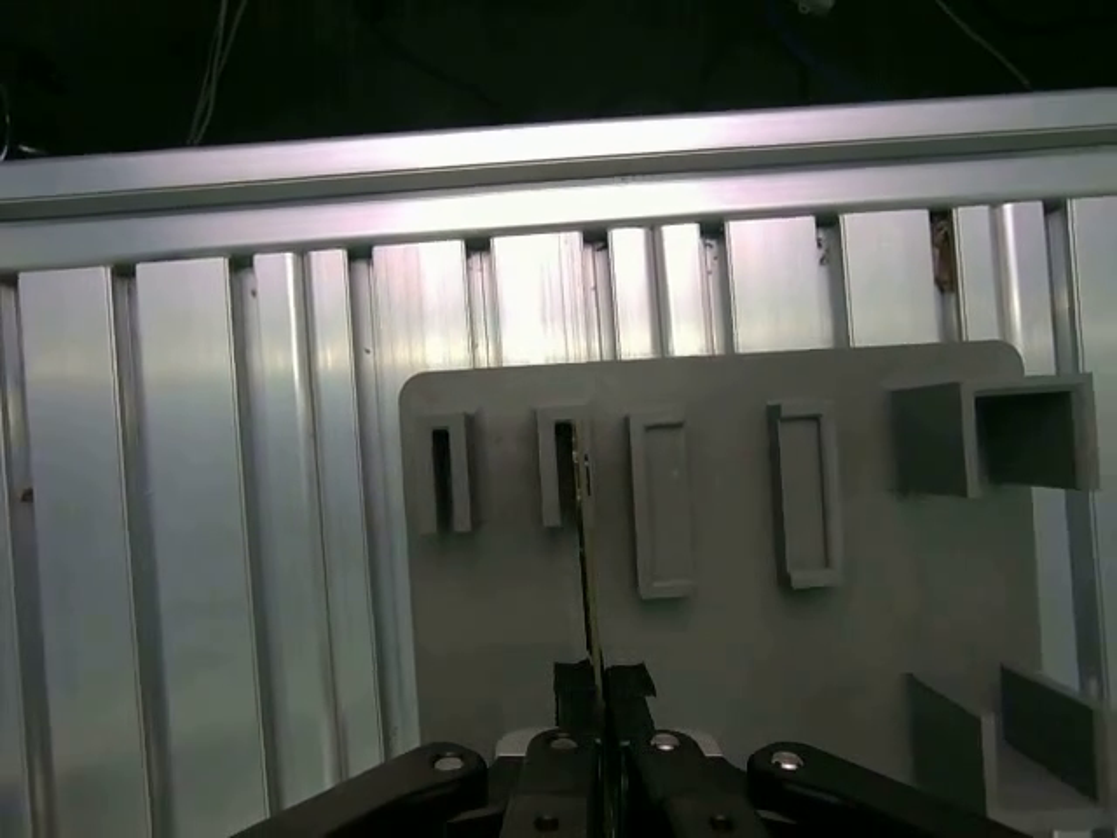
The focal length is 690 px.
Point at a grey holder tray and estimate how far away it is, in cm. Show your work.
Pixel: (781, 585)
Edges: (412, 590), (1034, 556)
Span in the image = √((1034 - 412)² + (590 - 556)²) = 623 px
True span ≈ 20.6 cm
Distance = focal length · true span / span in the image = 690 · 20.6 / 623 = 22.8 cm
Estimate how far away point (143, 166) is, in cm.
22.9
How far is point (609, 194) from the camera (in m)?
0.234
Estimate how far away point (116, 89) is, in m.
1.058
